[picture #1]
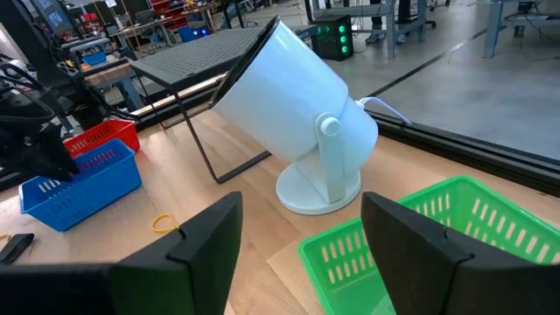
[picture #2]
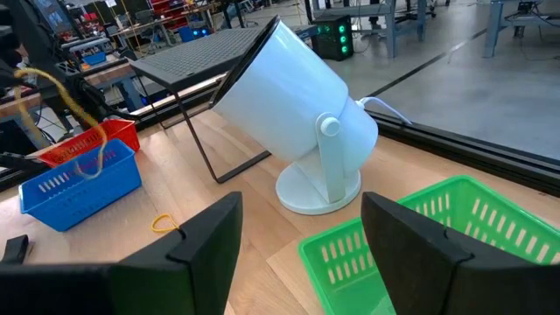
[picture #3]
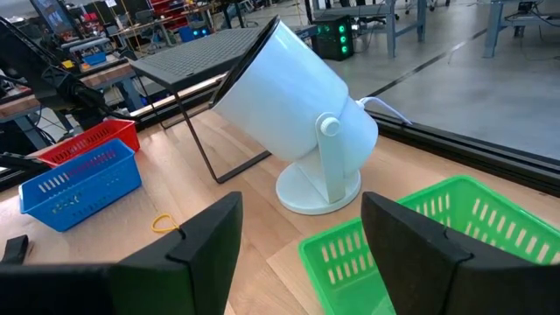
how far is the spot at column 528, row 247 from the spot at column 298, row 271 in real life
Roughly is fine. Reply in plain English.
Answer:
A straight line from the spot at column 298, row 271 to the spot at column 528, row 247 would be 173 mm long.
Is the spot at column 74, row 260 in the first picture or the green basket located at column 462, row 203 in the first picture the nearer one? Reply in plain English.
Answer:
Of the spot at column 74, row 260 in the first picture and the green basket located at column 462, row 203 in the first picture, the shallower in depth is the green basket located at column 462, row 203 in the first picture.
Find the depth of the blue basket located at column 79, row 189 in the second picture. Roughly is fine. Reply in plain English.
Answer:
By my estimate, the blue basket located at column 79, row 189 in the second picture is 389 mm from the camera.
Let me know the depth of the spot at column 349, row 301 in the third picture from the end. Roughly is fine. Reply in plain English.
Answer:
The spot at column 349, row 301 in the third picture from the end has a depth from the camera of 225 mm.
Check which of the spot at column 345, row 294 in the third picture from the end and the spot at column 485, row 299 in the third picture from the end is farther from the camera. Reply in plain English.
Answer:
Of the spot at column 345, row 294 in the third picture from the end and the spot at column 485, row 299 in the third picture from the end, the camera is farther from the spot at column 345, row 294 in the third picture from the end.
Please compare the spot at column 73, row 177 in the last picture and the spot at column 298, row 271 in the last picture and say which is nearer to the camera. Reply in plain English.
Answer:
Of the spot at column 73, row 177 in the last picture and the spot at column 298, row 271 in the last picture, the lower depth value goes to the spot at column 298, row 271 in the last picture.
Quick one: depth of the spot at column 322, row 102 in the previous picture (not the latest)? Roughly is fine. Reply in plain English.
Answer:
The camera sees the spot at column 322, row 102 in the previous picture (not the latest) at a depth of 245 mm.
